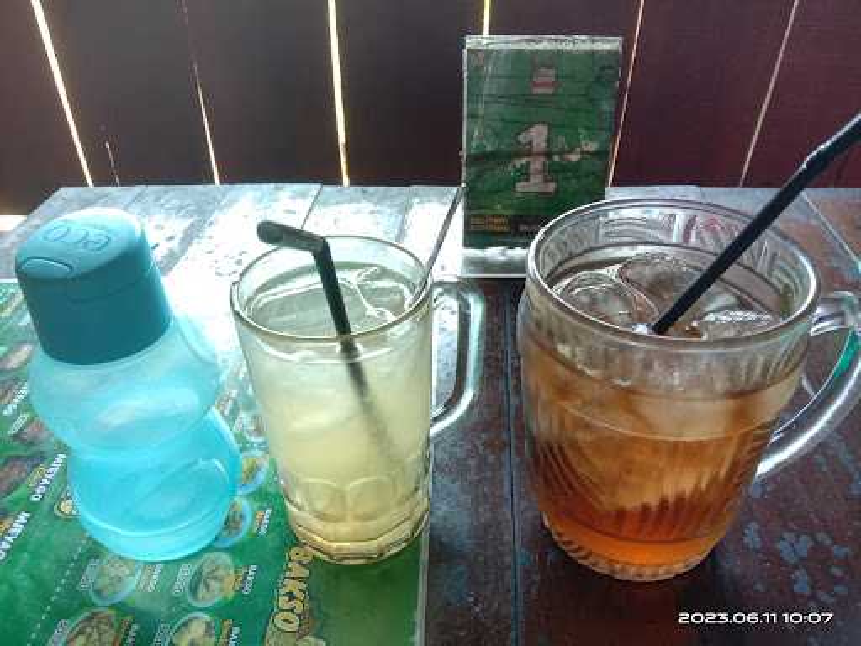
Q1. Jaw opening for the black drinking straw near (333, 305)?
A1. 0.6 cm.

Q2. Before I go further, how long is the plastic water bottle?
A2. 15.6 cm.

Q3. Longest side of the glass mug of iced tea near (352, 387) — how long?
A3. 13.9 cm.

Q4. At what distance from the camera does the black drinking straw near (333, 305) appear?
A4. 46.9 cm.

Q5. Does the plastic water bottle fit in 11 cm of space side to side?
A5. Yes.

